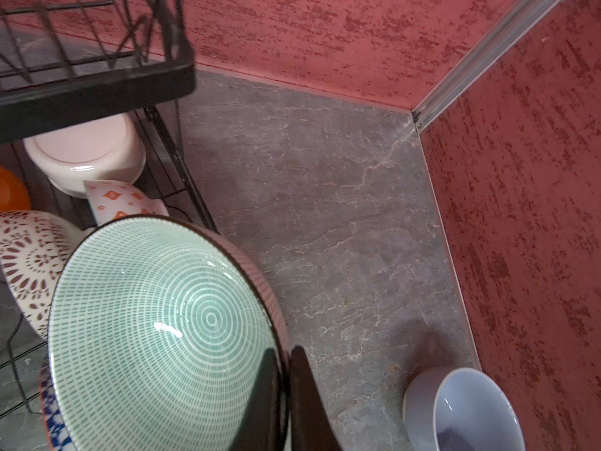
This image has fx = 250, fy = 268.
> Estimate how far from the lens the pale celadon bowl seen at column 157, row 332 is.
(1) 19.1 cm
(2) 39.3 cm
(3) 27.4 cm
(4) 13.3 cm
4
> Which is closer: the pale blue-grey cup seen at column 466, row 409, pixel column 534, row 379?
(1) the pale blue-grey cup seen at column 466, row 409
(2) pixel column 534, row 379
1
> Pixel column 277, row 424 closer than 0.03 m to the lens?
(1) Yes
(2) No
2
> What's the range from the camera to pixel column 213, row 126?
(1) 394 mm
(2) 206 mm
1
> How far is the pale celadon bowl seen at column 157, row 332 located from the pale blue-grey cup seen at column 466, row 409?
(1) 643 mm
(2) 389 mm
2
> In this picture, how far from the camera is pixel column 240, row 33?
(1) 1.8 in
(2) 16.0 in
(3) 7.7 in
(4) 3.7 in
2
